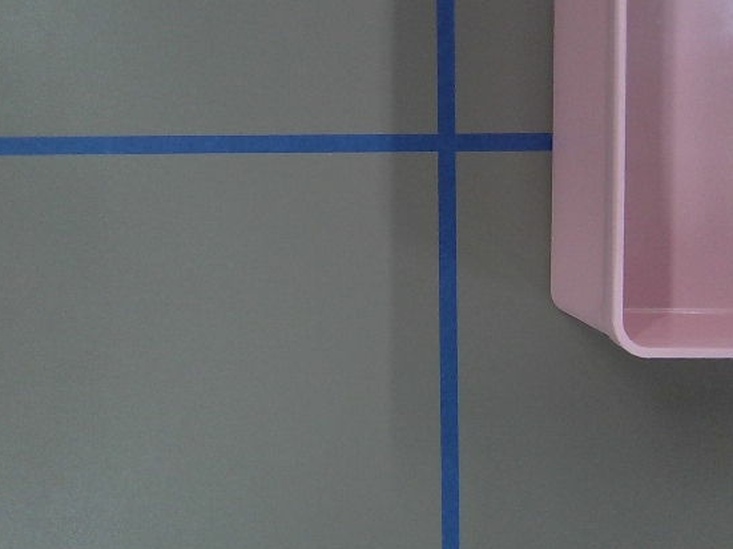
Looking at the spot at pixel (566,142) and the spot at pixel (593,245), what sits nearer the lens is the spot at pixel (593,245).
The distance from the spot at pixel (675,412) to the spot at pixel (75,464) is 34 cm.
Straight-line distance, the spot at pixel (593,245) to the spot at pixel (566,142): 7 cm.
From the spot at pixel (313,154) to the spot at pixel (387,80) it is 6 cm.
The spot at pixel (675,412) appears at a camera distance of 36 cm.
As far as I can tell, the spot at pixel (75,464) is 34 cm from the camera.
The depth of the spot at pixel (313,154) is 34 cm.
The estimated depth of the spot at pixel (387,80) from the camera is 34 cm.
